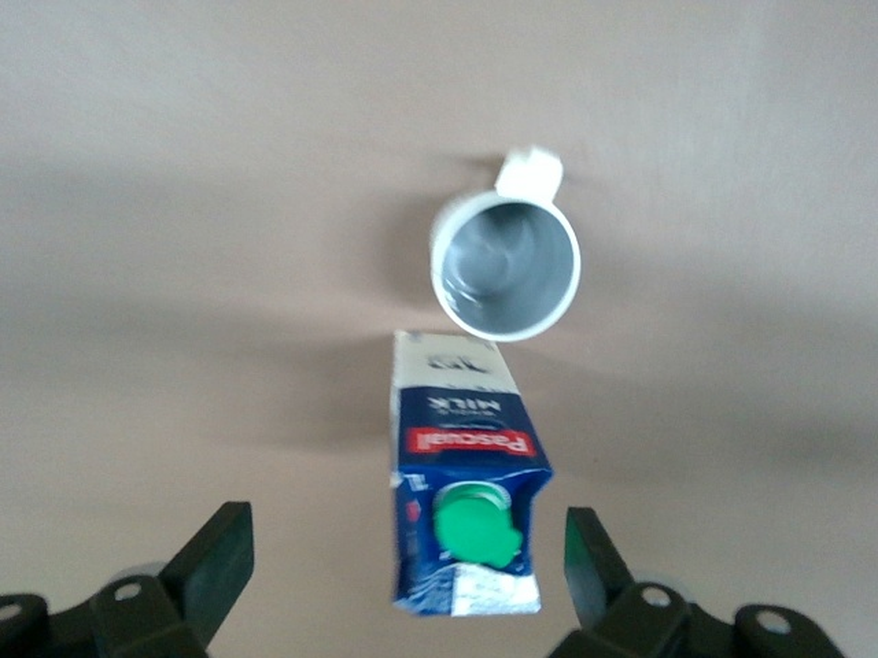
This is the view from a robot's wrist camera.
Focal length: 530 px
Measuring in pixels up from the bottom edge of the photo, is the round green cap located at x=471, y=514 at a lesser height than the cup?
Answer:
Yes
If a slot were just wide enough for the cup to pass through, could the round green cap located at x=471, y=514 pass through it too?
Answer:
Yes
Which of the round green cap located at x=471, y=514 or the cup would leave less free room in a box after being packed?
Answer:
The cup
Does the round green cap located at x=471, y=514 fall short of being as close to the camera as the cup?
Answer:
No
